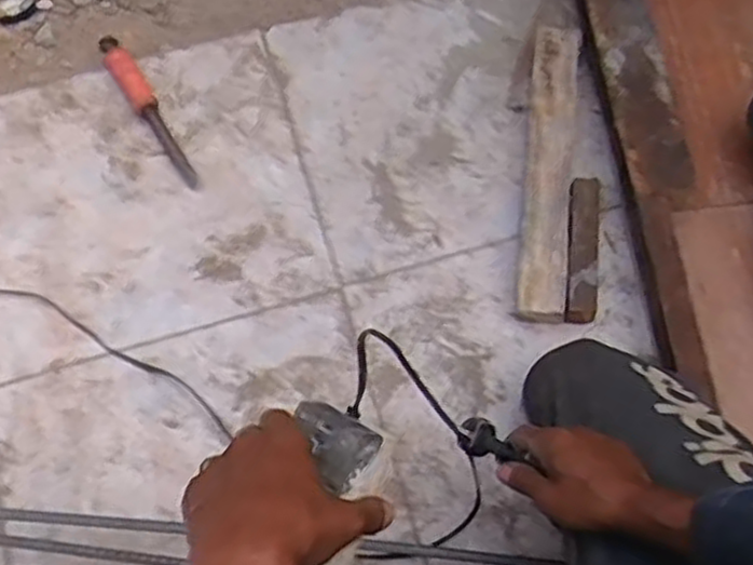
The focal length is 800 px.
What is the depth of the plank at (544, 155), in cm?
89.4
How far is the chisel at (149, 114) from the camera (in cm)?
97.0
